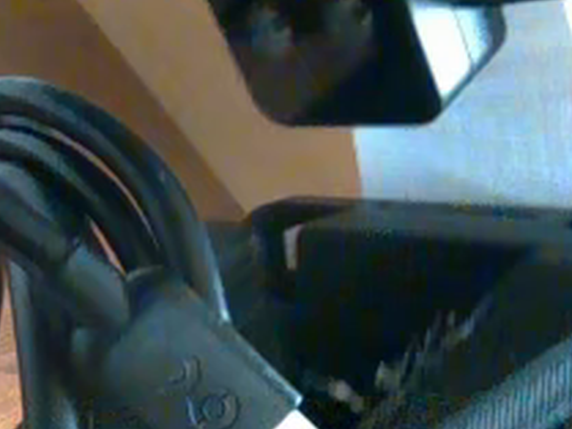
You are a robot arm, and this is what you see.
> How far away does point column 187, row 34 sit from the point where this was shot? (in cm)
approx. 86.0 cm
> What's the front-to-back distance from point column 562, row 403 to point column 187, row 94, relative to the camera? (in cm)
approx. 74.7 cm
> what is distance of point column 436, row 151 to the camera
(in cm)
approx. 18.1 cm
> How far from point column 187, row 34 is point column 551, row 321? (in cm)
approx. 76.6 cm
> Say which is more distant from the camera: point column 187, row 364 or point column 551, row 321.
point column 551, row 321
